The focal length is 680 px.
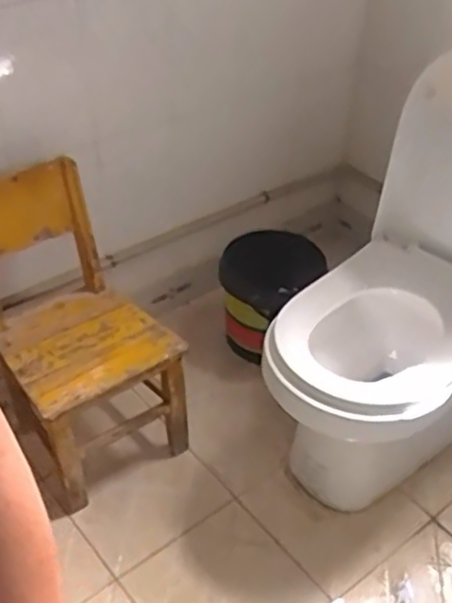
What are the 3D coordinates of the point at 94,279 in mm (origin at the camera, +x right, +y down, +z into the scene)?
(-278, -45, 1462)

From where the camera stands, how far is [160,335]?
1.39 metres

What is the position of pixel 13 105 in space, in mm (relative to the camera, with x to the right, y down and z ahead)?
(-396, -364, 1320)

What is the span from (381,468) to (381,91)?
0.96 meters

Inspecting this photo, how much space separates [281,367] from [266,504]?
0.37 m

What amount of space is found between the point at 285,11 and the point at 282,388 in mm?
1001

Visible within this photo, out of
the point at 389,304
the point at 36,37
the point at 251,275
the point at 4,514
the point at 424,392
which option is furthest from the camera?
the point at 251,275

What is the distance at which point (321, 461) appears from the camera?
139.3 centimetres

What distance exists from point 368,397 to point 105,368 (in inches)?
19.72

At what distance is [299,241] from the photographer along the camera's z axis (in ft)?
5.55

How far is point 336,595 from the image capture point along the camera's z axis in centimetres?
127.2

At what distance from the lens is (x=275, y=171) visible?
6.154 feet

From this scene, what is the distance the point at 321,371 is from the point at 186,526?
48.9 cm

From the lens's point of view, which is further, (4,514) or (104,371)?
(104,371)

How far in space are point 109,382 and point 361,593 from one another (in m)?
0.63

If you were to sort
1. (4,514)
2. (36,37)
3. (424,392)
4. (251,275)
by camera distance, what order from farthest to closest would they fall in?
1. (251,275)
2. (36,37)
3. (424,392)
4. (4,514)

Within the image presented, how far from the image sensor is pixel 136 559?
1344 mm

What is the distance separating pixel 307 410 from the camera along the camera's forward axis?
1.17 metres

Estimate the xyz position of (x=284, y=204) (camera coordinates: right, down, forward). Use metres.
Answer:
(0.166, -0.273, 1.956)

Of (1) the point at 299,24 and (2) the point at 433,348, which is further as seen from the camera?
(1) the point at 299,24

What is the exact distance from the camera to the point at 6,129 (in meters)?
1.33

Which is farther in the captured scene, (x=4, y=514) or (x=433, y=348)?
(x=433, y=348)

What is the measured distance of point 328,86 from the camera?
180.8cm
